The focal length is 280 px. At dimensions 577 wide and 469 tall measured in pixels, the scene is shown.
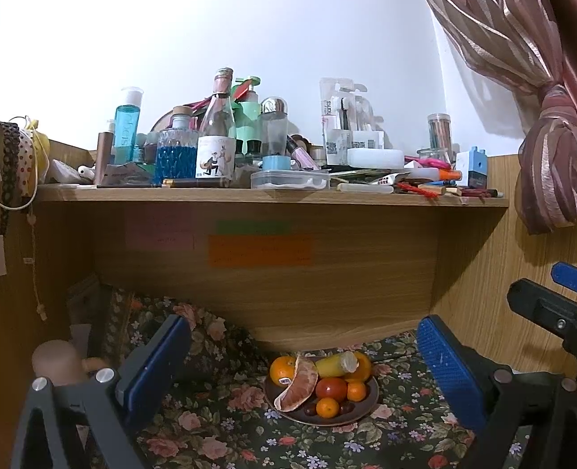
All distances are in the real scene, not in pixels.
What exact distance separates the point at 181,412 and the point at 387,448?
0.31 m

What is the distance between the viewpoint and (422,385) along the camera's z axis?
412mm

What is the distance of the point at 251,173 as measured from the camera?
0.33 m

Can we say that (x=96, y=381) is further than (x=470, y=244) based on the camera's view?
No

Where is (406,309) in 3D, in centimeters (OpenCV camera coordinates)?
(28.8, 18.4, 61.0)

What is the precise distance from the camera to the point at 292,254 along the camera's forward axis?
1.793ft

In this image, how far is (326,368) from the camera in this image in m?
0.40

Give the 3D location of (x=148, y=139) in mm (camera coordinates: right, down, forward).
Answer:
(-252, -170, 425)

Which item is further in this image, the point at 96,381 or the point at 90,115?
the point at 90,115

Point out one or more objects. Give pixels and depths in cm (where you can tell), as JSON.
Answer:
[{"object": "banana", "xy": [337, 363], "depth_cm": 38.4}, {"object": "whole orange", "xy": [283, 368], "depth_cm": 42.2}, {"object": "clear lidded box", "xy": [290, 179]}, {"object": "plate", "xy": [357, 410], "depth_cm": 35.4}, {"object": "red tomato", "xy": [331, 388], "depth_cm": 37.7}]

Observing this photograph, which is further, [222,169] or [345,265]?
[345,265]

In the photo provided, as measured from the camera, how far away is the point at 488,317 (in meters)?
0.42

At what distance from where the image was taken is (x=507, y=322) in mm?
366

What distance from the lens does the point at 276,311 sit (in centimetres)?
55.5

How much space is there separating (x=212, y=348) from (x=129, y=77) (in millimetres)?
574

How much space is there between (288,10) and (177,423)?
0.84 metres

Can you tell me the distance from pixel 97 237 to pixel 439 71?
920 millimetres

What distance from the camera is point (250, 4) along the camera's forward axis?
0.47 meters
